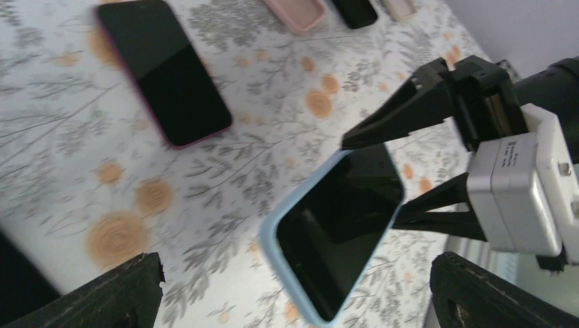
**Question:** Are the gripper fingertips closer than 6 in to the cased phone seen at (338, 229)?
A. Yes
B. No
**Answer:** A

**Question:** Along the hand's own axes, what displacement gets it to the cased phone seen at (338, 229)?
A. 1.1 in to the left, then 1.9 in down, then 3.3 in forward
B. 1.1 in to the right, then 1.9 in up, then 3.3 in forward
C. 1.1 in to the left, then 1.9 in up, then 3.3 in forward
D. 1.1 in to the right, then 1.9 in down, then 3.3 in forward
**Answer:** D

